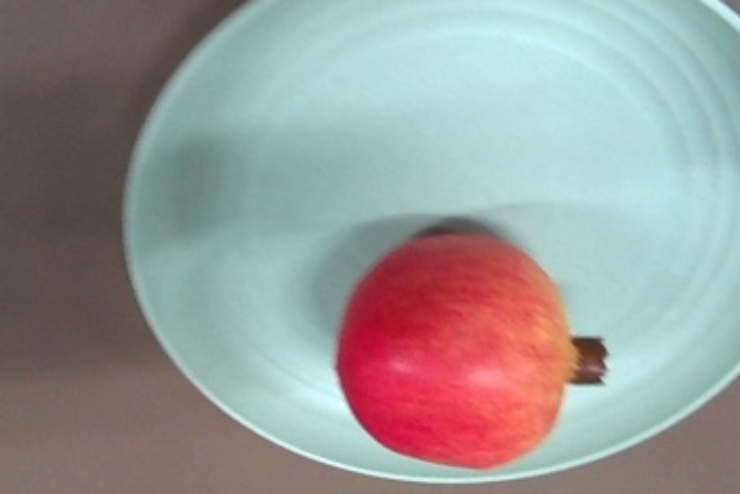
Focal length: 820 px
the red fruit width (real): 7.1 cm
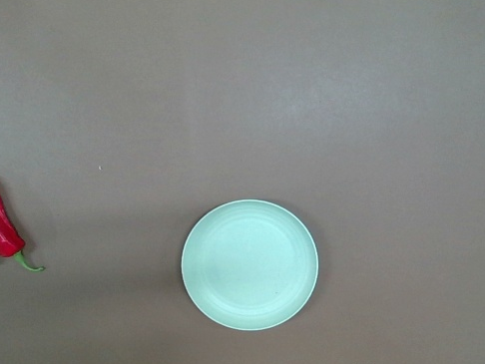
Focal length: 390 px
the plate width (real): 22.5 cm
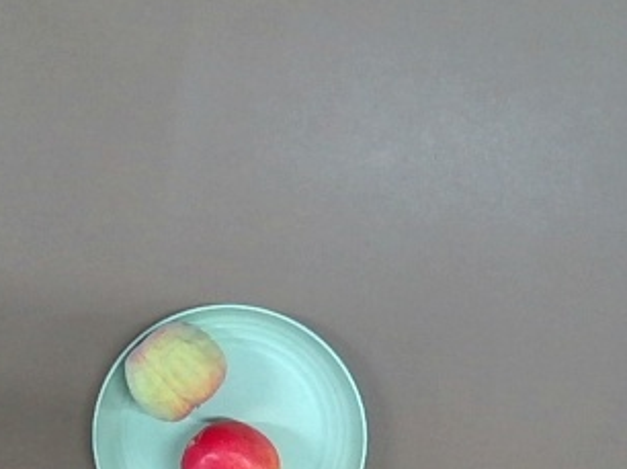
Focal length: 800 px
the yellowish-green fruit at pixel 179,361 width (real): 7.5 cm
